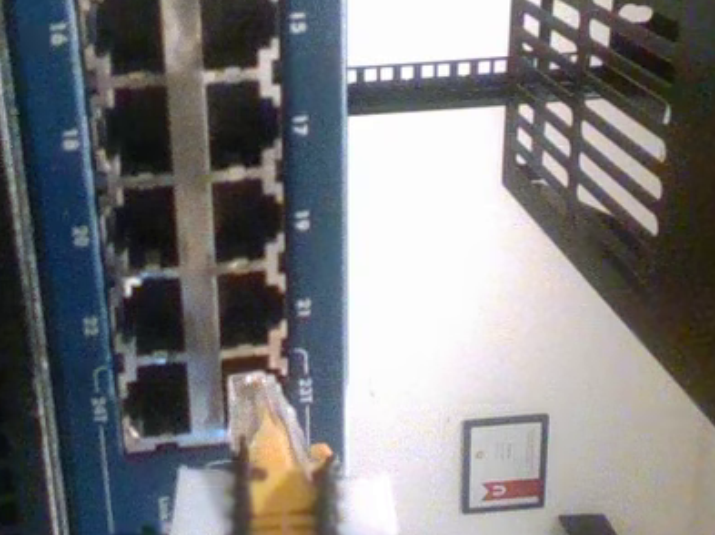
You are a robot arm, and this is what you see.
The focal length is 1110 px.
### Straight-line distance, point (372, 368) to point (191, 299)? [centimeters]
Close to 477 cm.

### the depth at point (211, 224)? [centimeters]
16 cm, roughly.

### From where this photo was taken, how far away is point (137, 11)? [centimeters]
14 cm, roughly.

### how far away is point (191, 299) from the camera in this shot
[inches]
Estimated at 6 in.

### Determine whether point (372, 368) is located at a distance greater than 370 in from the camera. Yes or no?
No.

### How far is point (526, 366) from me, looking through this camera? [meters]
It's roughly 5.08 m from the lens.

